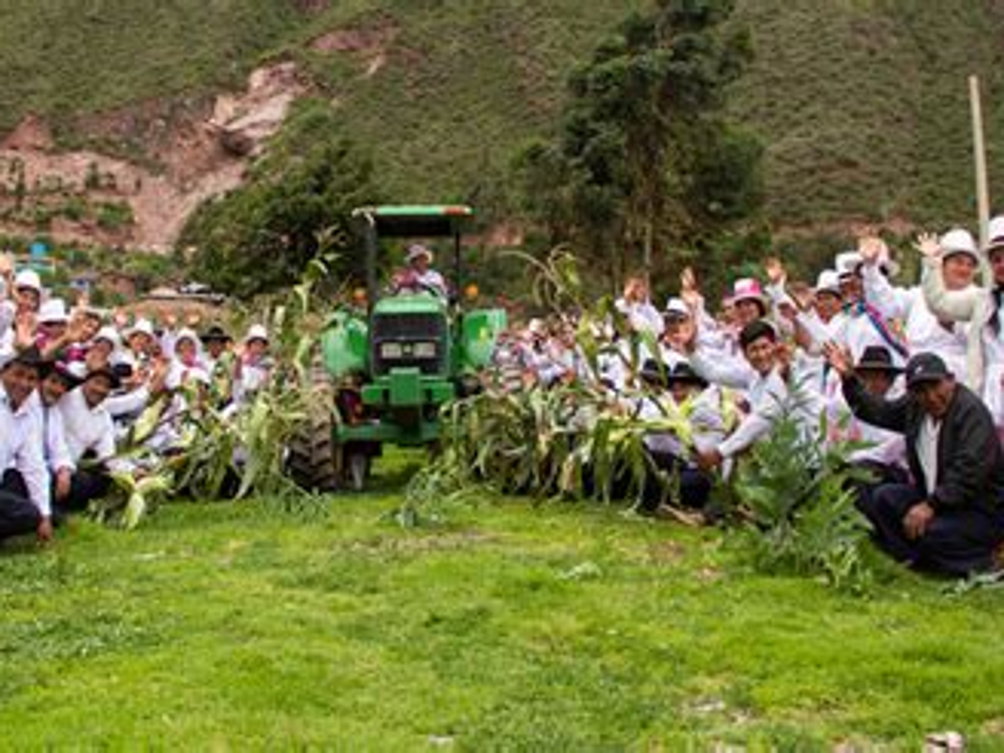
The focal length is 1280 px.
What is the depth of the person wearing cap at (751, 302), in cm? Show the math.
Opposite edges: (743, 277), (743, 327)
Actual size ~ 32.0 cm
Size in the image = 327 - 277 = 50 px
Depth = focal length * actual size / size in the image = 1280 * 32.0 / 50 = 819.2 cm
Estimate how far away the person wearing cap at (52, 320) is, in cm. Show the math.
Opposite edges: (51, 298), (51, 340)
Actual size ~ 30.2 cm
Size in the image = 340 - 298 = 42 px
Depth = focal length * actual size / size in the image = 1280 * 30.2 / 42 = 920.4 cm
